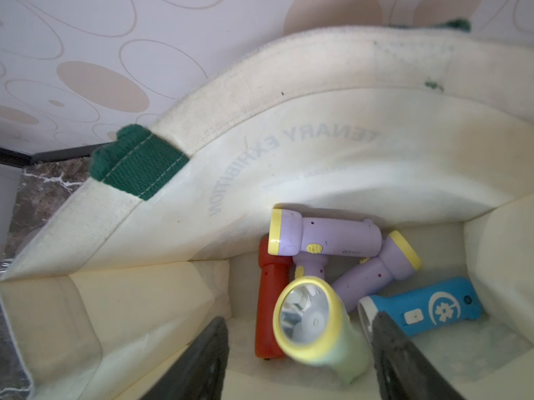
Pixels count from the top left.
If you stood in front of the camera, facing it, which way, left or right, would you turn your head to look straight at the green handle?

Right.

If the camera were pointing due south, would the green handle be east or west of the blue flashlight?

East.

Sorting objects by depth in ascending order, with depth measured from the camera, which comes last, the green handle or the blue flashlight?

The blue flashlight.

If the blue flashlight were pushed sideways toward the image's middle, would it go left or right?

Left.

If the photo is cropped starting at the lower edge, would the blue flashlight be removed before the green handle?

Yes.

